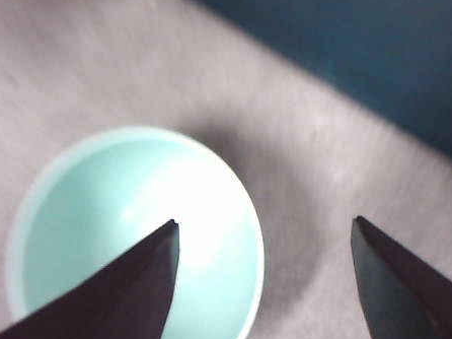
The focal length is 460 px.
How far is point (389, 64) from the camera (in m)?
0.26
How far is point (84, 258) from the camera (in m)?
0.24
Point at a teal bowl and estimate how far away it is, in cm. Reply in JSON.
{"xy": [124, 181], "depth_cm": 23.9}
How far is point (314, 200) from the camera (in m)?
0.26
